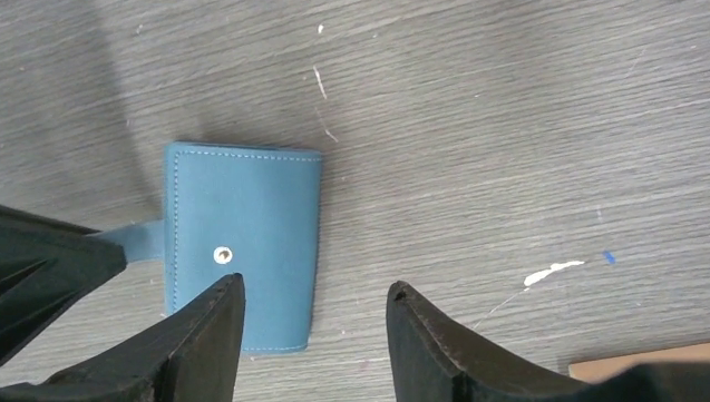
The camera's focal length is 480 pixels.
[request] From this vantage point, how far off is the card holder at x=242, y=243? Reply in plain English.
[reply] Its depth is about 22.7 centimeters.
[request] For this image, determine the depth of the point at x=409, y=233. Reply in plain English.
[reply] I'd estimate 24.9 centimeters.
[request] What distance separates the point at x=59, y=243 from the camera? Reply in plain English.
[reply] Somewhere near 18.8 centimeters.
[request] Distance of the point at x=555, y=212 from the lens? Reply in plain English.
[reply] 24.1 centimeters, roughly.
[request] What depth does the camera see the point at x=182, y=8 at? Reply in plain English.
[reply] Close to 24.0 centimeters.
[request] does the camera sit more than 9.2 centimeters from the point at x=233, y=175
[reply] yes
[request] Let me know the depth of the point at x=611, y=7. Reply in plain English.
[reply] About 22.4 centimeters.
